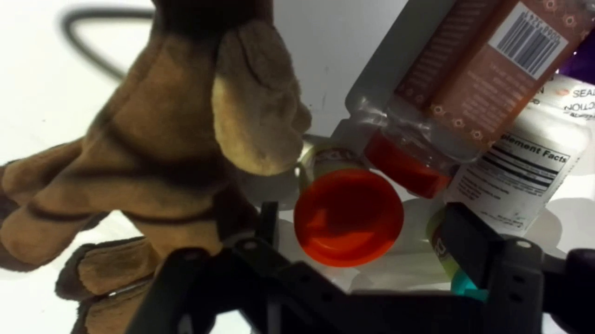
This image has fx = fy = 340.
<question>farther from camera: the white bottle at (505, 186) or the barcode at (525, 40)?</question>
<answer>white bottle</answer>
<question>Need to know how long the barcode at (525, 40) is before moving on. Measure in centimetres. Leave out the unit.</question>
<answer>2.7</answer>
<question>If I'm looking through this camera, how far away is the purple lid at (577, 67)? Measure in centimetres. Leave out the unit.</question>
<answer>14.6</answer>
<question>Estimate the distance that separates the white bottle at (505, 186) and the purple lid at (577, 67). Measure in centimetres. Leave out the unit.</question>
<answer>6.0</answer>
